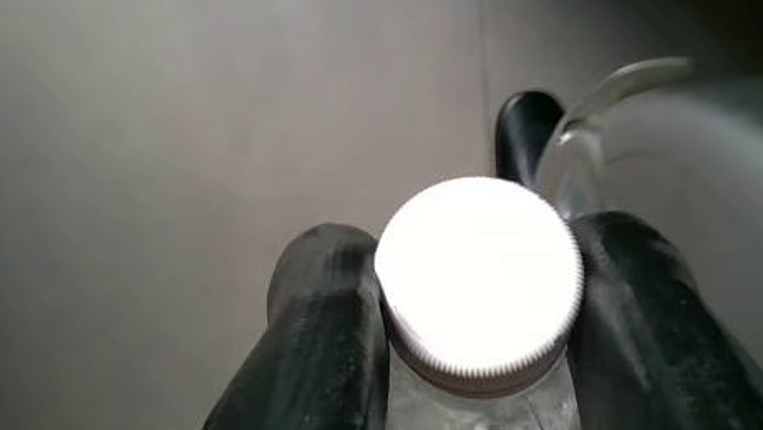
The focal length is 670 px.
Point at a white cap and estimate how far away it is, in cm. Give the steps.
Location: (478, 266)
Opposite edges: (458, 180), (507, 390)
Apparent span = √((507 - 458)² + (390 - 180)²) = 216 px
True span ≈ 2.9 cm
Distance = focal length · true span / apparent span = 670 · 2.9 / 216 = 9.0 cm
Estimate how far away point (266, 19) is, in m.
0.616
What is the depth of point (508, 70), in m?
0.604
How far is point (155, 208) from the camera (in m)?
0.662
